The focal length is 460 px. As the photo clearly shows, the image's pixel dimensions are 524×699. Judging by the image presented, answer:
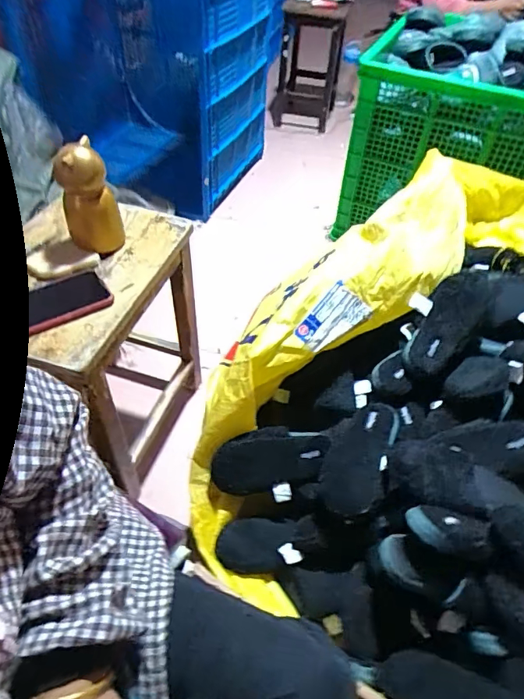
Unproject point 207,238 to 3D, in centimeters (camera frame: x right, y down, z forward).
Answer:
(-18.8, -38.5, 158.1)

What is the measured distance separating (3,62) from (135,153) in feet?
1.951

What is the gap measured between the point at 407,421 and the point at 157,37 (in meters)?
2.007

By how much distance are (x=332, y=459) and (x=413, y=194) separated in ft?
1.789

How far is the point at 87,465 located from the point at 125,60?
2130 mm

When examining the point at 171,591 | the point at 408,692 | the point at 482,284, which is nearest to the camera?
the point at 171,591

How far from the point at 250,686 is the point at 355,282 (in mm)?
612

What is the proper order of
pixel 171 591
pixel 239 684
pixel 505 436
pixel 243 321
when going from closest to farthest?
pixel 239 684 → pixel 171 591 → pixel 505 436 → pixel 243 321

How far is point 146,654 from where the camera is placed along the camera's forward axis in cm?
40.7

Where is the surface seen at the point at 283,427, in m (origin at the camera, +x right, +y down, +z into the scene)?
(0.038, 0.138, 0.807)

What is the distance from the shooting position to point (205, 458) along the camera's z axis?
2.596 feet

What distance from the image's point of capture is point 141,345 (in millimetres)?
1077

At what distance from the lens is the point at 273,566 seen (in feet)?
2.454

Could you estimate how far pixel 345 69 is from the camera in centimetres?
219.7

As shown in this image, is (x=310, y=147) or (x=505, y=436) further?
(x=310, y=147)

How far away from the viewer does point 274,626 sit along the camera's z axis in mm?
422

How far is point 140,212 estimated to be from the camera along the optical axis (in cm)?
79.9

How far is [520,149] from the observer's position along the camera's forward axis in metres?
1.164

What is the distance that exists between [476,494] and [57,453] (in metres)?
0.586

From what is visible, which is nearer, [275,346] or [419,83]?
[275,346]

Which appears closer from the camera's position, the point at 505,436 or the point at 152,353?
the point at 505,436

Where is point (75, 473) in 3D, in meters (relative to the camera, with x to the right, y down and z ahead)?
(-0.156, 0.103, 0.381)

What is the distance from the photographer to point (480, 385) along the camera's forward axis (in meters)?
0.779
